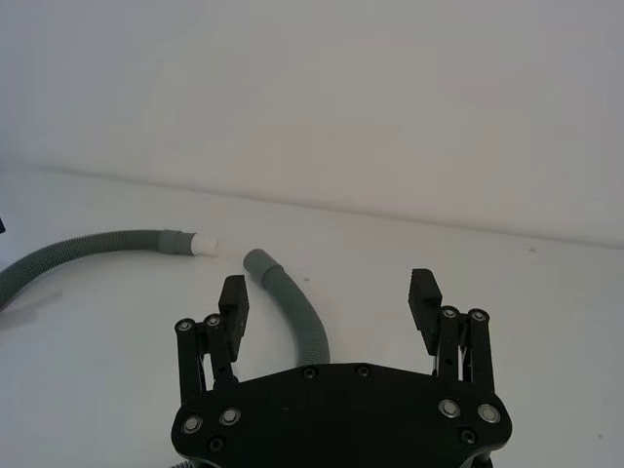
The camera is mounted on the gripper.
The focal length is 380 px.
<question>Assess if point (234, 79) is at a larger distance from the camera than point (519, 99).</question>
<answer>yes</answer>
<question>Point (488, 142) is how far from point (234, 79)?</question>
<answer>approx. 0.296 meters</answer>
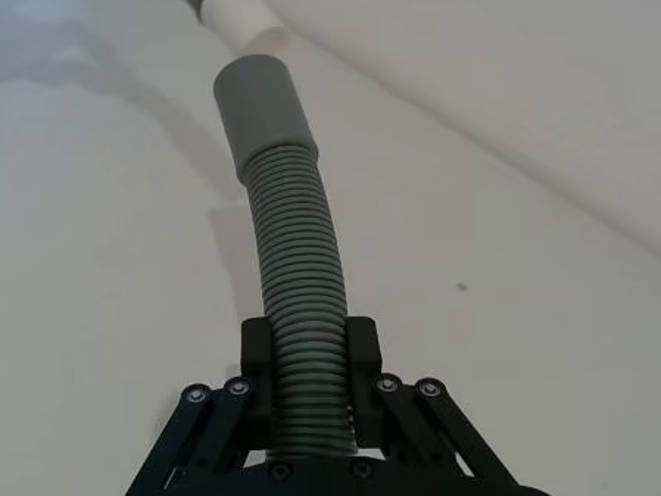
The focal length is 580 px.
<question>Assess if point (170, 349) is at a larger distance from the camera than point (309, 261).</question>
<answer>yes</answer>
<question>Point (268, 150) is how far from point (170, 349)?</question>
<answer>approx. 0.114 meters</answer>
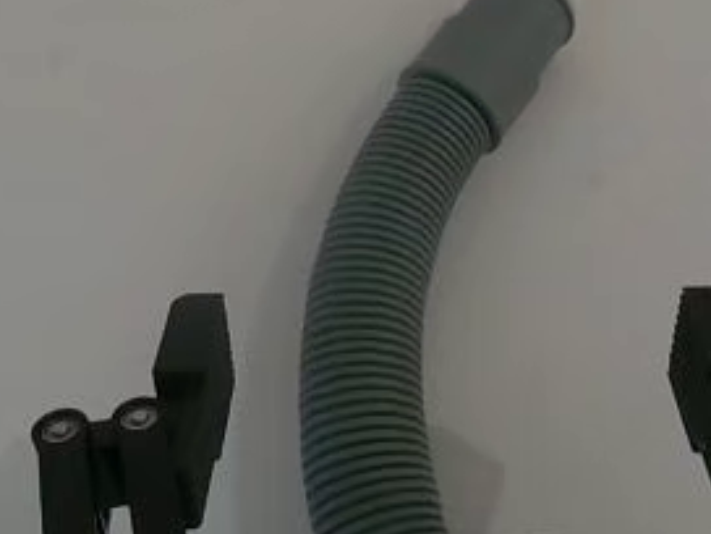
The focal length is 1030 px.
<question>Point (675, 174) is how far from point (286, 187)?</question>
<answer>approx. 0.085 meters</answer>
